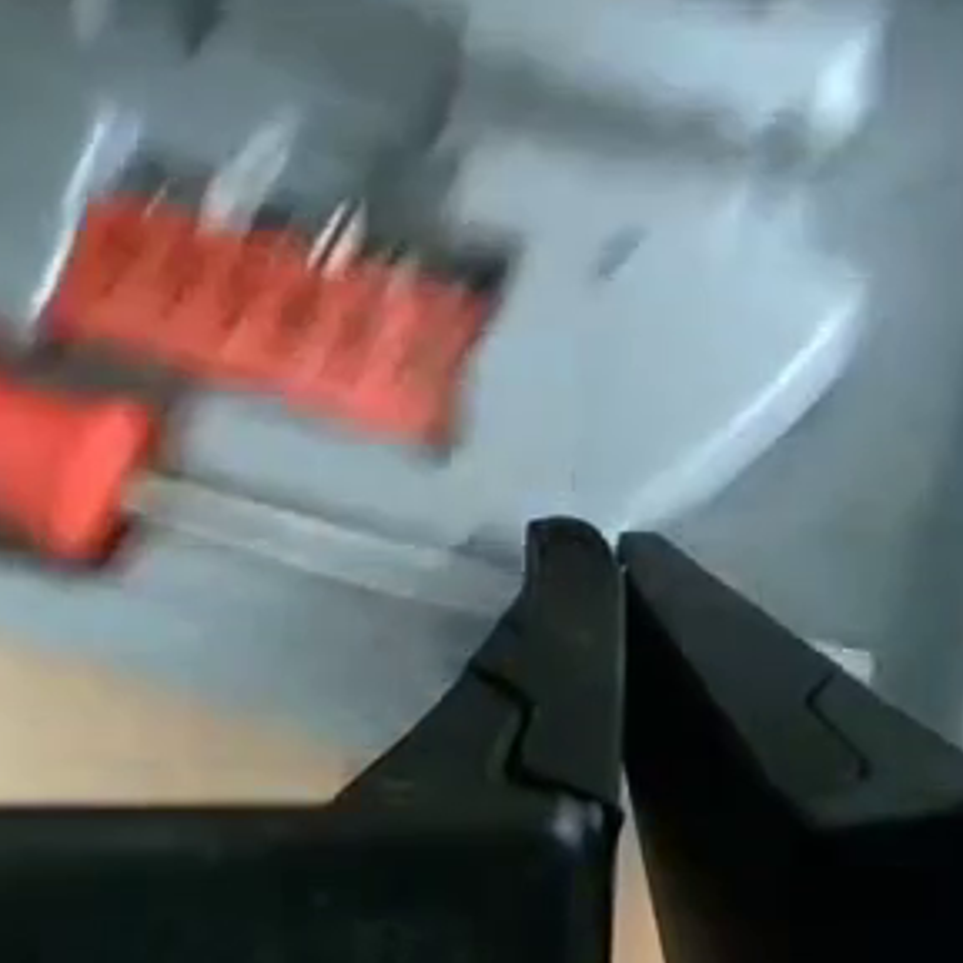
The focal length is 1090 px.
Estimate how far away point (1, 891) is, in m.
0.03
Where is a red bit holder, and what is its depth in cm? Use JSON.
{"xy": [259, 299], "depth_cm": 12.9}
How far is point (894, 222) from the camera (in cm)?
14.0
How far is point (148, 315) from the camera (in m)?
0.13
